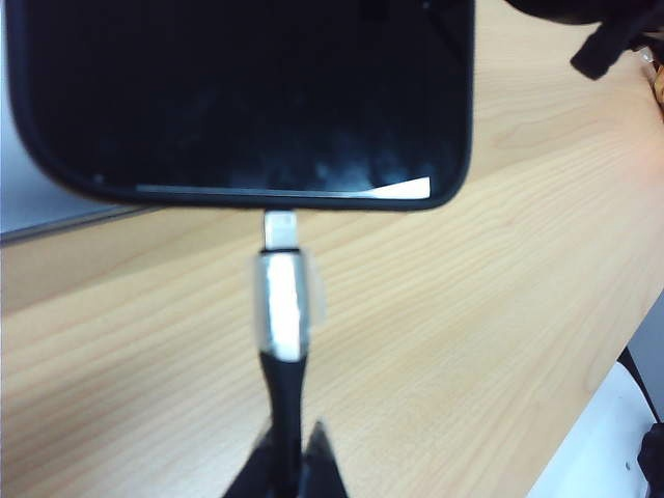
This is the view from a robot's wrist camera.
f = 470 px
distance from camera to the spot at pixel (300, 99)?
0.077 metres
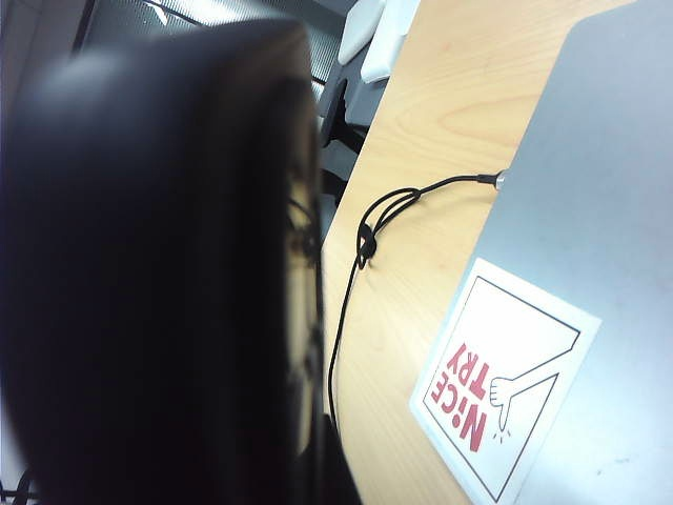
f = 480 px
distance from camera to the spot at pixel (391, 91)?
0.585 metres
